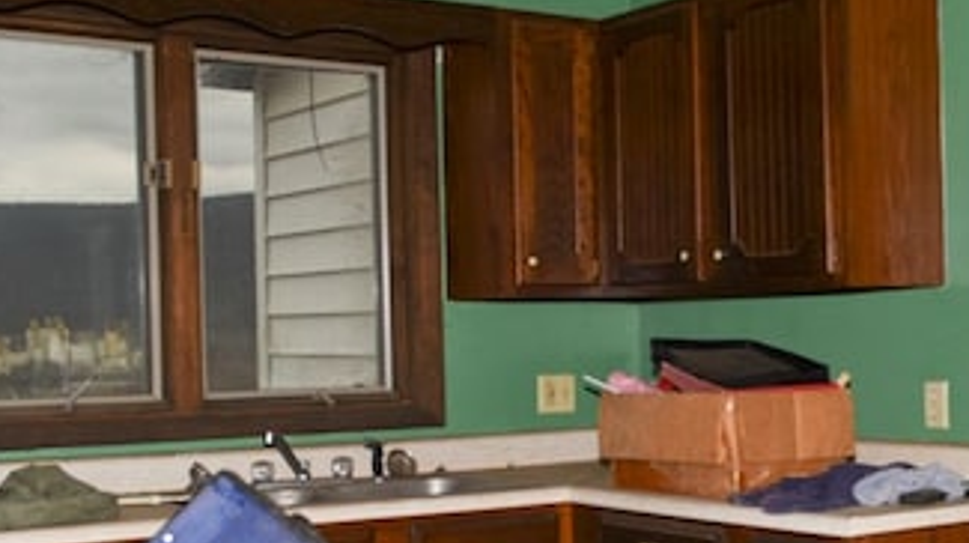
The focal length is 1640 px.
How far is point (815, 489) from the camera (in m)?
3.543
